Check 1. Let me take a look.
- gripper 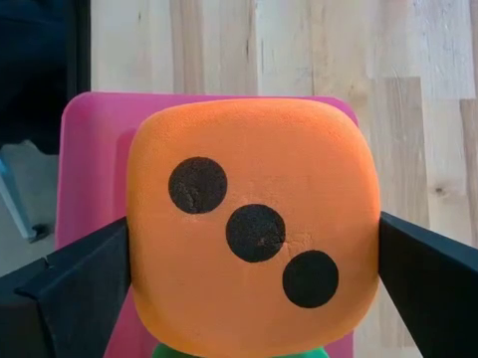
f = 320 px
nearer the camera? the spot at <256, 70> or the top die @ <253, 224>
the top die @ <253, 224>
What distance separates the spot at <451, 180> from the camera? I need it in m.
about 0.264 m
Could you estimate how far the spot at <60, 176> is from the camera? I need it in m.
about 0.202 m
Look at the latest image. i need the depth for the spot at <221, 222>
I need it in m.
about 0.096 m
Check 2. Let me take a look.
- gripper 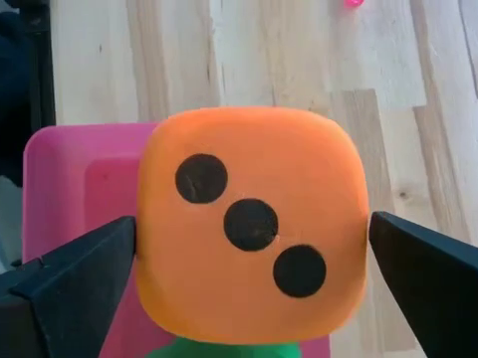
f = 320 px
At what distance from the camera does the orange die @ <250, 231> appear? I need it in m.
about 0.103 m
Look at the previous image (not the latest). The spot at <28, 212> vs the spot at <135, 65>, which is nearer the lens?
the spot at <135, 65>
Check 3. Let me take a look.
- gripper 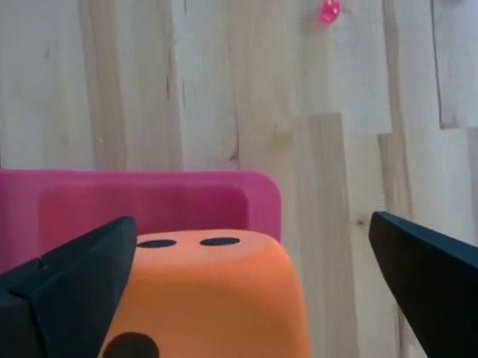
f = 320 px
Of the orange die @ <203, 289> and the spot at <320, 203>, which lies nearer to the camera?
the orange die @ <203, 289>
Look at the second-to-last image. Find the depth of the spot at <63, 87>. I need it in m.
about 0.273 m
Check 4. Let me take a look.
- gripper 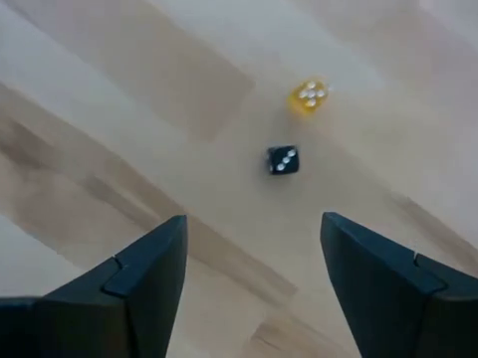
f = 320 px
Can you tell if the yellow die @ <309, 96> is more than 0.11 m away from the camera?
yes
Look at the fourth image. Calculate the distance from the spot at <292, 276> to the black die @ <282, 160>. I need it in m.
about 0.064 m
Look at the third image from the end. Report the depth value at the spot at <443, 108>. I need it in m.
about 0.281 m
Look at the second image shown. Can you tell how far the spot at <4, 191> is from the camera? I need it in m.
about 1.028 m
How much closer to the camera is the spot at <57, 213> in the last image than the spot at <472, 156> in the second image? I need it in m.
0.115 m
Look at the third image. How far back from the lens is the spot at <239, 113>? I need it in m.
about 0.264 m
